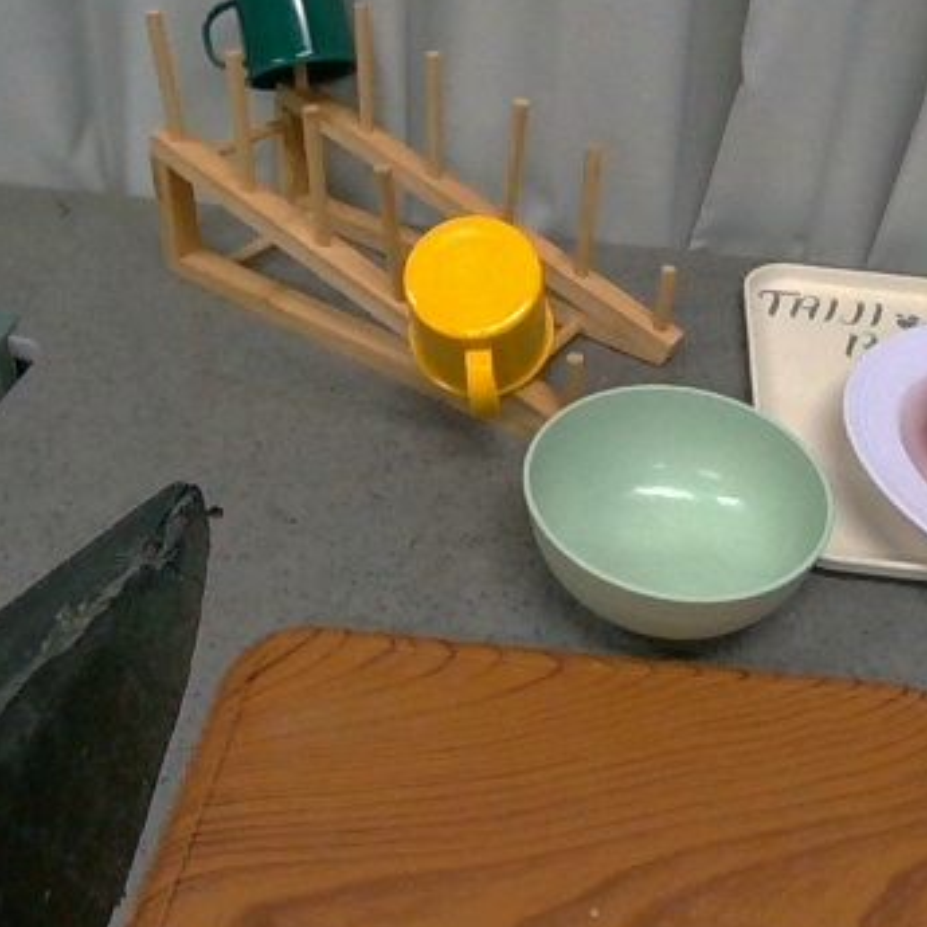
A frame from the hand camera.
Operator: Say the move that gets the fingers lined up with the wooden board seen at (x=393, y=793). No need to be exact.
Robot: left by 6cm and down by 28cm
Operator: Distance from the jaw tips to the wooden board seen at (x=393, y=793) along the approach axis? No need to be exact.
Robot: 17cm
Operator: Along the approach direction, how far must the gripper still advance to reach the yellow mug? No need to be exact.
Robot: 36cm
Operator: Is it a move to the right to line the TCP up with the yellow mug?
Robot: no
